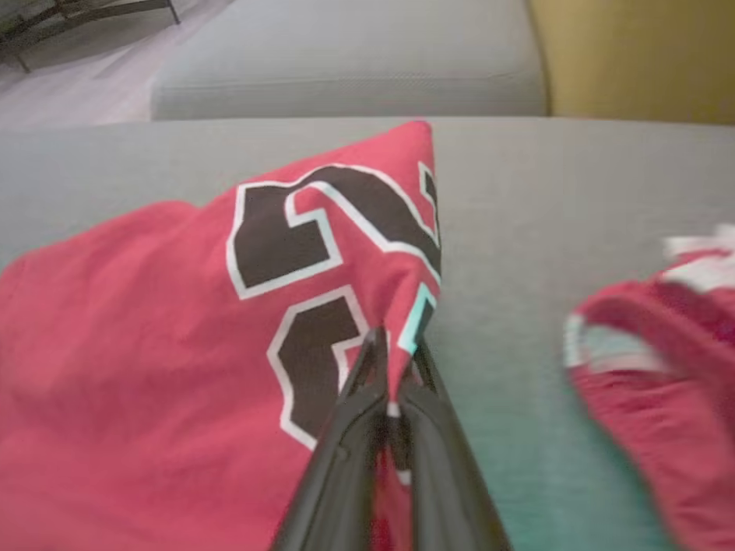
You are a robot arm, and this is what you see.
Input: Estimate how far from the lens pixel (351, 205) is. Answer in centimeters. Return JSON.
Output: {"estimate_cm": 11.2}
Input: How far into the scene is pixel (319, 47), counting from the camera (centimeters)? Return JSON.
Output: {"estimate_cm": 53.1}
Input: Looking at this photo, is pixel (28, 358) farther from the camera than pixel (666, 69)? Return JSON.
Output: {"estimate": false}
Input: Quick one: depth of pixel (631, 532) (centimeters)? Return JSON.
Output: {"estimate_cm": 11.7}
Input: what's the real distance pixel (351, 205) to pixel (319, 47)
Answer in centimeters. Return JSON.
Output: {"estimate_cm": 50.8}
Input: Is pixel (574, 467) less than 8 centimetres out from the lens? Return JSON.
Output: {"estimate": false}
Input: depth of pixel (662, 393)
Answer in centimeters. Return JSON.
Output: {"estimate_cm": 13.2}
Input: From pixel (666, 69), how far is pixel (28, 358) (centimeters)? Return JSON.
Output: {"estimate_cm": 54.0}
